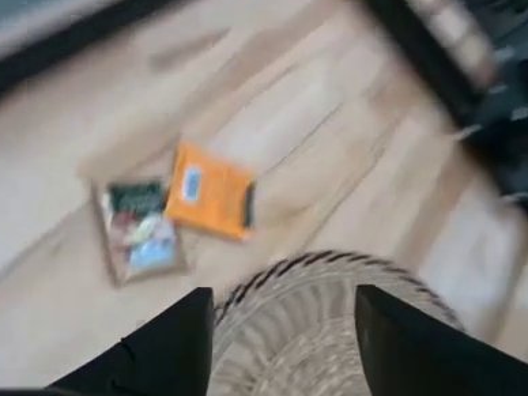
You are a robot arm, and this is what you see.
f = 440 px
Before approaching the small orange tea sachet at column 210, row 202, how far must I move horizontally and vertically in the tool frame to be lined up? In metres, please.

0.04 left and 0.05 down

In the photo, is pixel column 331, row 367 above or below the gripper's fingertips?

below

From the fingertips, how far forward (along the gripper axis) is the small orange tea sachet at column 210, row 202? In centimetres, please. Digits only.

26

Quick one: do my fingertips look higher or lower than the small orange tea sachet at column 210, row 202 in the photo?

lower

